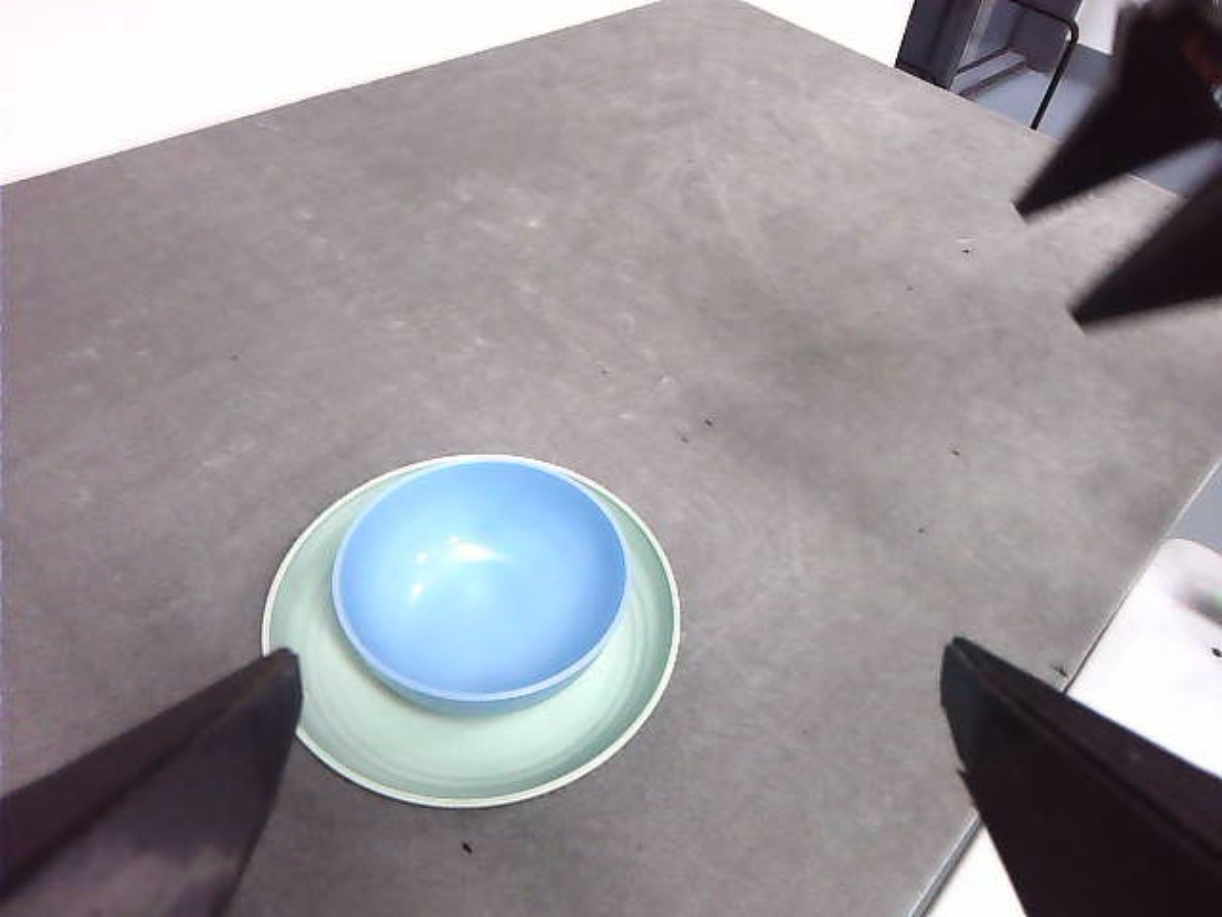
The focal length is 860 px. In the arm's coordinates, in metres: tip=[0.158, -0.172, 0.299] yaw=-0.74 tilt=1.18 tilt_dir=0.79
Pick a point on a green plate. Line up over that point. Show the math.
Green plate: pixel (405, 753)
Spot straight below the gripper: below the image
Offset right in the image ≈ -0.080 m
Offset up in the image ≈ 0.125 m
Image right, in the arm's axes = (cos(yaw), sin(yaw)) = (cos(-0.74), sin(-0.74)) = (0.738, -0.674)
Image up, in the arm's axes = (-sin(yaw), cos(yaw)) = (0.674, 0.738)
Move = offset right × image right + offset up × image up = -0.080 × (0.738, -0.674) + 0.125 × (0.674, 0.738) = (0.025, 0.146) m
Target = tip + move = (0.158, -0.172) + (0.025, 0.146) = (0.183, -0.026) m
Length of the move = √(0.025² + 0.146²) = 0.148 m
Already lined up (within 0.02 m)? 0.148 ≥ 0.02, so no
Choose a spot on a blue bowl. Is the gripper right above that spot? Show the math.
Blue bowl: pixel (482, 577)
Spot straight below the gripper: below the image
Offset right in the image ≈ -0.057 m
Offset up in the image ≈ 0.224 m
Image right, in the arm's axes = (cos(yaw), sin(yaw)) = (cos(-0.74), sin(-0.74)) = (0.738, -0.674)
Image up, in the arm's axes = (-sin(yaw), cos(yaw)) = (0.674, 0.738)
Move = offset right × image right + offset up × image up = -0.057 × (0.738, -0.674) + 0.224 × (0.674, 0.738) = (0.109, 0.204) m
Target = tip + move = (0.158, -0.172) + (0.109, 0.204) = (0.267, 0.032) m
Length of the move = √(0.109² + 0.204²) = 0.231 m
Lined up (within 0.02 m)? 0.231 ≥ 0.02, so no
